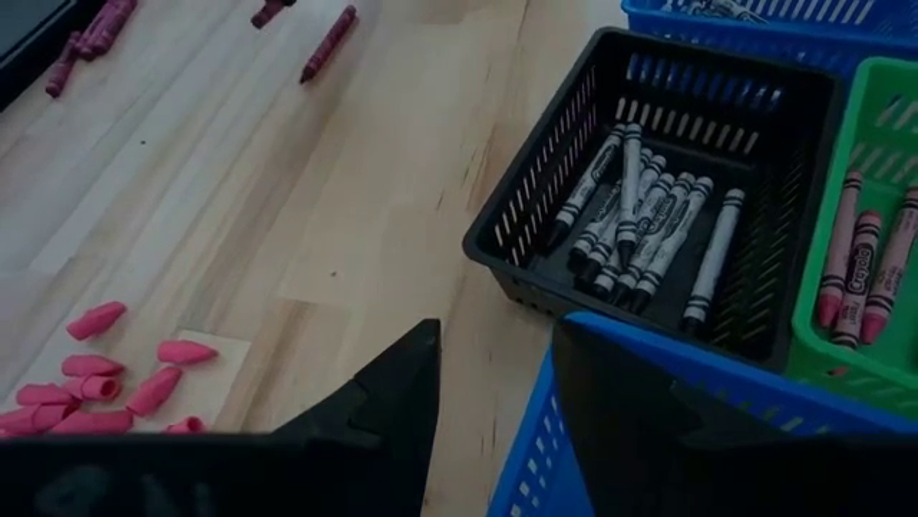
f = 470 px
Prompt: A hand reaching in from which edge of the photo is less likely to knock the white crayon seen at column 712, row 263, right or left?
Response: left

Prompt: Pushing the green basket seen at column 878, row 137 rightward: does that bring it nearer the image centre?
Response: no

